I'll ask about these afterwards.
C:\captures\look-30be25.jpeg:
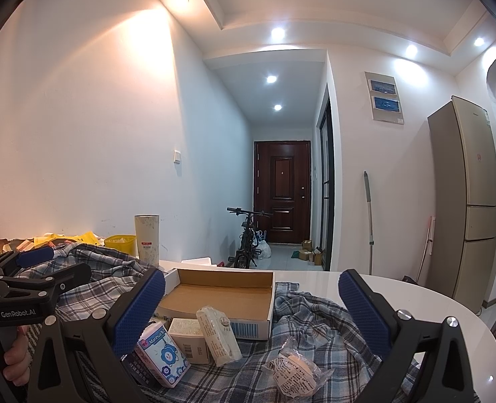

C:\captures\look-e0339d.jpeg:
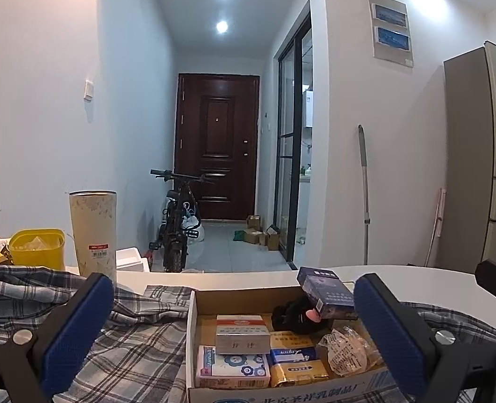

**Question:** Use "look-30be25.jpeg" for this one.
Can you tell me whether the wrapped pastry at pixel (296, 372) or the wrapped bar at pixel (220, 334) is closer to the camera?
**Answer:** wrapped pastry

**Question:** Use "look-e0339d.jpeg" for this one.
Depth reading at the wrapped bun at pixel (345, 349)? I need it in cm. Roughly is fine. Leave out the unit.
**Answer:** 25

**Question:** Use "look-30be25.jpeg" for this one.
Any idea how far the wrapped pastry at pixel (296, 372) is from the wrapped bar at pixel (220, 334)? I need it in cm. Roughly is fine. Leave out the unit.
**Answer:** 10

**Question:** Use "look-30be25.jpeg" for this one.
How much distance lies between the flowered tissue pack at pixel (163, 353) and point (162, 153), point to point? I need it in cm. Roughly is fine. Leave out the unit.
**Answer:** 135

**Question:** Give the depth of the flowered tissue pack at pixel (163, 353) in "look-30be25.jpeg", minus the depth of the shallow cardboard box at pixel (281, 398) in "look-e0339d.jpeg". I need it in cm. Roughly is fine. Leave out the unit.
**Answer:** -4

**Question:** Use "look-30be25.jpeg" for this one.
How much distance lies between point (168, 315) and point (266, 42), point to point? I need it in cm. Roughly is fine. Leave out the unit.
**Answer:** 216

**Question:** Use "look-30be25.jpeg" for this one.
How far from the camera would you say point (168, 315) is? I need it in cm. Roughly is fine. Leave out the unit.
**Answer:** 27

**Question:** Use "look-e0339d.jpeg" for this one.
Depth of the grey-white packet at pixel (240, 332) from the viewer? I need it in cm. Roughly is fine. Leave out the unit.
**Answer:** 27

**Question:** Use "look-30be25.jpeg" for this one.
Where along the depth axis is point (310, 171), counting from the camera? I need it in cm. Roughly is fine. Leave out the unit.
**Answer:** 409

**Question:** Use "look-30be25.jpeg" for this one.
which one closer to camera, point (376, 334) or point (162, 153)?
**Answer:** point (376, 334)

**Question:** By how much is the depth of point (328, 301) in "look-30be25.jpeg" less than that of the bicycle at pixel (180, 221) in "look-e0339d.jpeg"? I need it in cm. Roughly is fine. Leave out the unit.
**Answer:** 217

